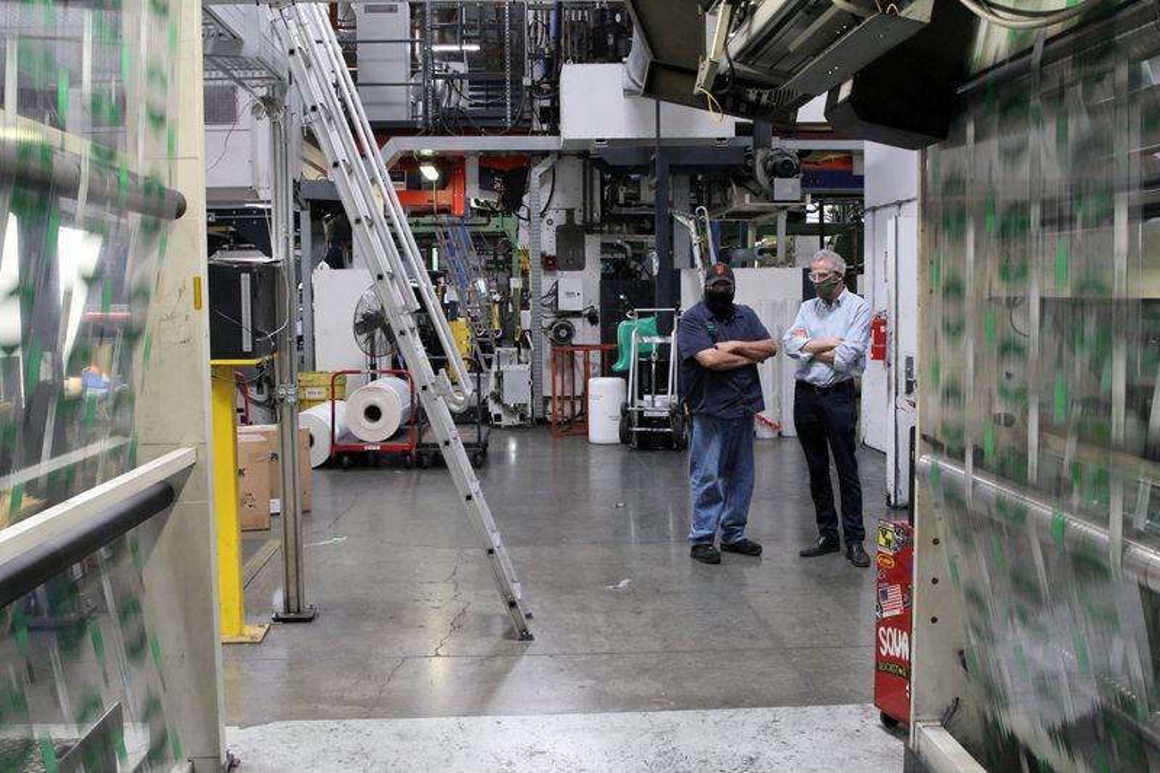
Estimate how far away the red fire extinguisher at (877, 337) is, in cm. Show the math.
Edges: (879, 313), (877, 360)
True size: about 35.8 cm
Apparent size = sqrt((879 - 877)^2 + (360 - 313)^2) = 47 px
Focal length: about 980 px
Depth = focal length * true size / apparent size = 980 * 35.8 / 47 = 746.5 cm
